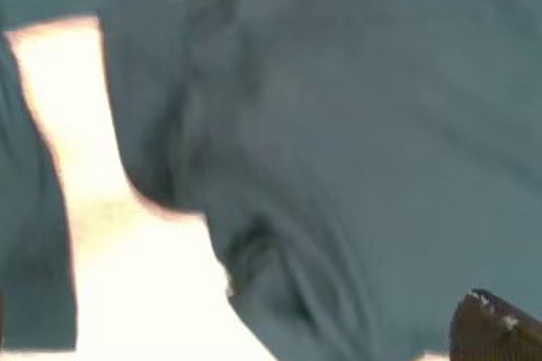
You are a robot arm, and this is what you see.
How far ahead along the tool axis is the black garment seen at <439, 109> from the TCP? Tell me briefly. Still 33.5 cm.
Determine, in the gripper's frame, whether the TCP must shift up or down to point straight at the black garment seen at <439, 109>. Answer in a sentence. You'd move down.
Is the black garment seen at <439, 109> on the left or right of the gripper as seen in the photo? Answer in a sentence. For the black garment seen at <439, 109>, it's right.
